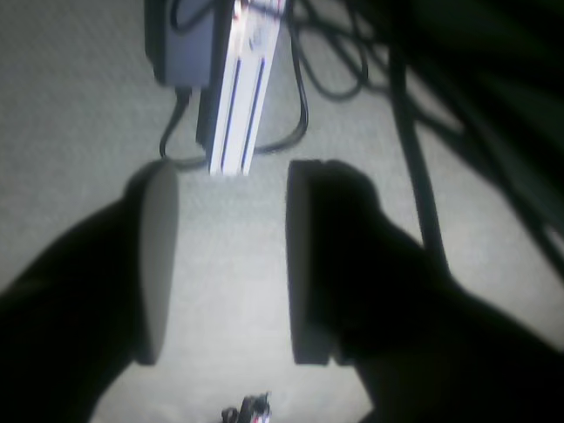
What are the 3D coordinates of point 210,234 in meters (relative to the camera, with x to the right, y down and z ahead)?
(-0.124, 0.039, 0.807)

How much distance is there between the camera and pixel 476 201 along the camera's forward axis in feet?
2.862

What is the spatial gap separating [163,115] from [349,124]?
267 millimetres

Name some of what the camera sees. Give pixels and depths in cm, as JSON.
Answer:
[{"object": "aluminium frame rail", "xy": [246, 72], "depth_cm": 58.1}]

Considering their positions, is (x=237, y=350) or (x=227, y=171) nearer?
(x=227, y=171)

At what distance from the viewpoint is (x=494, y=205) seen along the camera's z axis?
88.8cm

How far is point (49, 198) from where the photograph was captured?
69.0 cm

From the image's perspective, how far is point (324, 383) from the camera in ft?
4.214

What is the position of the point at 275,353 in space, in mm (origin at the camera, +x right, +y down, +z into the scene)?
(-17, 340, 1133)

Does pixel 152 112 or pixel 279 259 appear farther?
pixel 279 259

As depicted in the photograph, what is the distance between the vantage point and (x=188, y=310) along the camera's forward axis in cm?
94.7

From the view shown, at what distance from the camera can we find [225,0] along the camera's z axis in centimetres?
51.3

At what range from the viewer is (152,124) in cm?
63.9

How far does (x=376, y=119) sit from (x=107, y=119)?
0.381 m

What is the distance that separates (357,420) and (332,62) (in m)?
1.244

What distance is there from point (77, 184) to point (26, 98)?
149 millimetres

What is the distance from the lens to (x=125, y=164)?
26.58 inches

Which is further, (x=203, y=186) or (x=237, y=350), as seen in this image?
(x=237, y=350)
